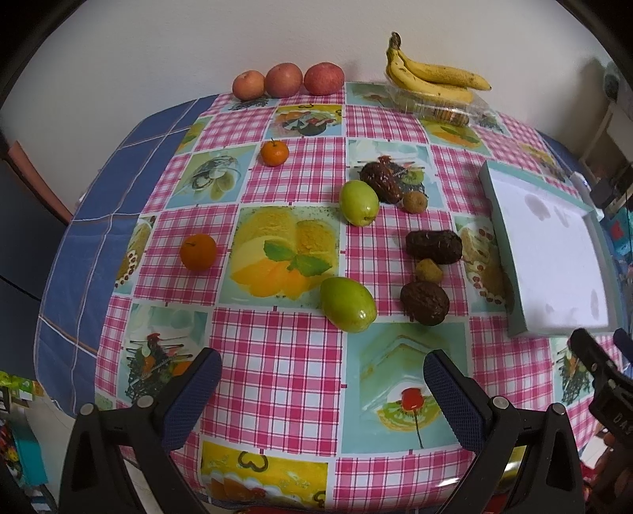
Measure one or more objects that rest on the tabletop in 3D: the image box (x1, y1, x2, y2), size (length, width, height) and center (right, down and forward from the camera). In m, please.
1. small brown fruit: [400, 282, 450, 326]; [0.041, 0.032, 0.026]; [0.090, 0.039, 0.189] m
2. small brown fruit: [406, 230, 462, 265]; [0.053, 0.023, 0.035]; [0.108, -0.009, 0.208] m
3. orange fruit: [179, 234, 217, 272]; [0.035, 0.031, 0.032]; [-0.115, -0.003, 0.223] m
4. green fruit: [339, 180, 379, 227]; [0.039, 0.035, 0.034]; [0.040, -0.049, 0.235] m
5. small brown fruit: [403, 191, 428, 214]; [0.025, 0.021, 0.022]; [0.104, -0.056, 0.240] m

